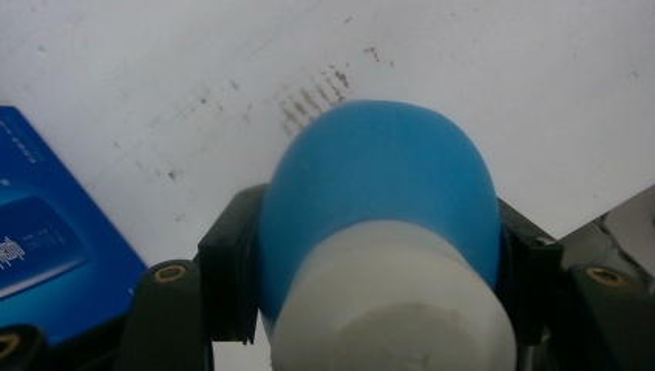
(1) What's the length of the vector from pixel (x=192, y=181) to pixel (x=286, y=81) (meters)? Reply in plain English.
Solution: The vector from pixel (x=192, y=181) to pixel (x=286, y=81) has a length of 0.13 m.
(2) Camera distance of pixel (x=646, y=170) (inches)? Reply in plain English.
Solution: The camera is separated from pixel (x=646, y=170) by 12 in.
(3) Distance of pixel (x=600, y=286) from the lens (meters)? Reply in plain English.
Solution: Relative to the camera, pixel (x=600, y=286) sits at a depth of 0.07 m.
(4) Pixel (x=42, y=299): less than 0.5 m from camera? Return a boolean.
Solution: True
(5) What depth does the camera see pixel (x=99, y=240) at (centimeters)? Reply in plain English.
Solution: From the viewpoint of this photo, pixel (x=99, y=240) is 30 cm away.
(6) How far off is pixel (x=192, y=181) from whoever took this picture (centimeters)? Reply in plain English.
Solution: In camera coordinates, pixel (x=192, y=181) has a depth of 31 cm.
